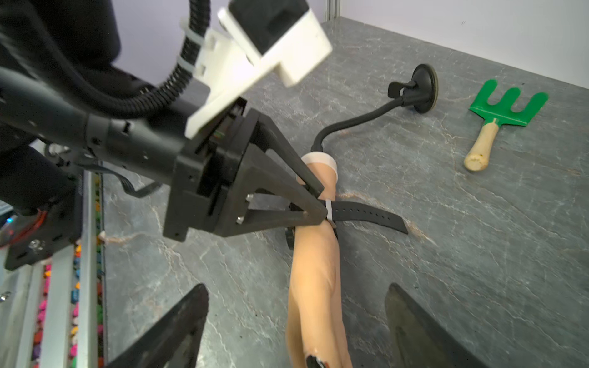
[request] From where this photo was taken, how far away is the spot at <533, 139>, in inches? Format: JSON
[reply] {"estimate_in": 11.0}
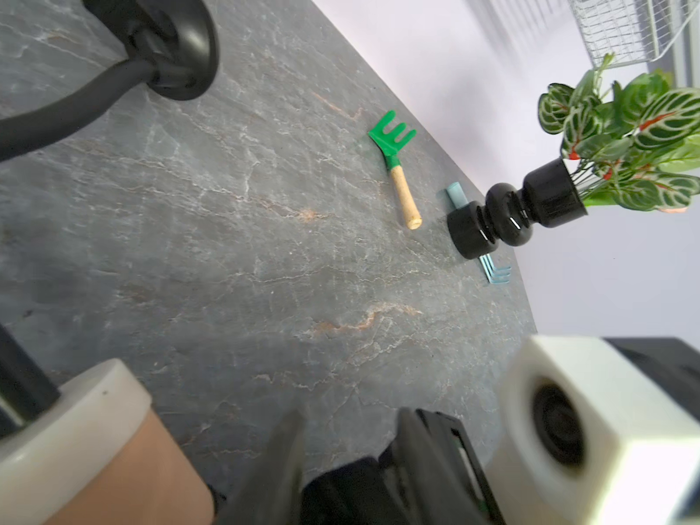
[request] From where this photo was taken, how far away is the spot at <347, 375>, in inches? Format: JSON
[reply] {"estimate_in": 9.9}
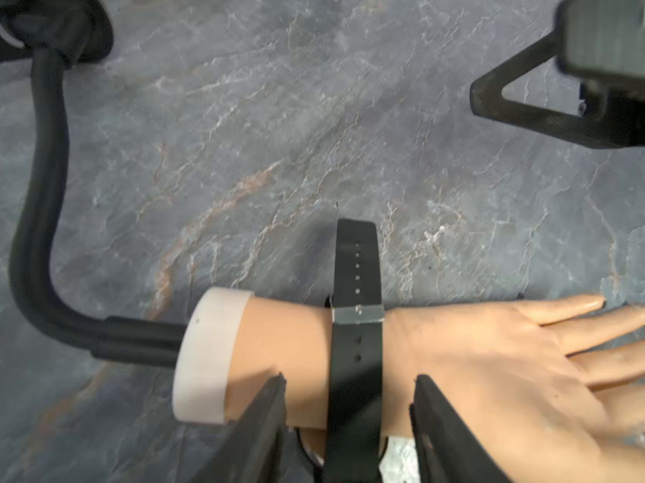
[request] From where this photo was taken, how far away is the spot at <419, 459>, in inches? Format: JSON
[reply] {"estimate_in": 3.1}
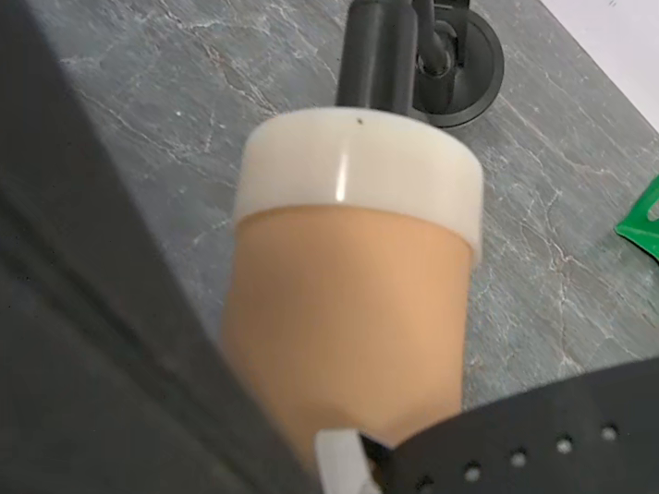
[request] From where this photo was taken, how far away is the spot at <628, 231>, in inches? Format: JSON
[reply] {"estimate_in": 13.9}
